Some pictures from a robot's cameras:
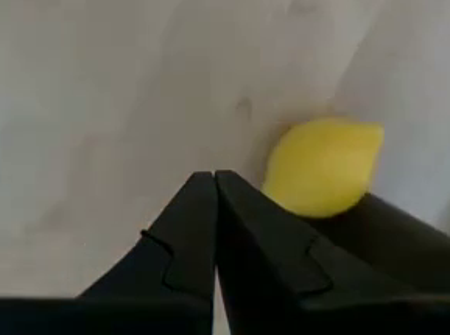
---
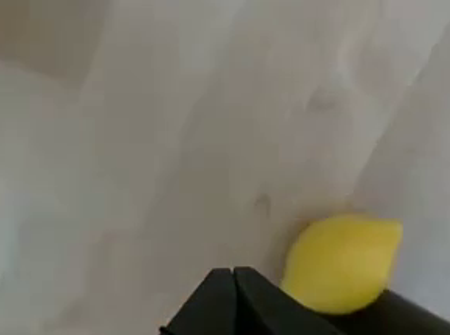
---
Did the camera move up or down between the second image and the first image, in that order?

Down

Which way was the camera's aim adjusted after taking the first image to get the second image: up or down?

Up

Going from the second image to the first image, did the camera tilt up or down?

Down

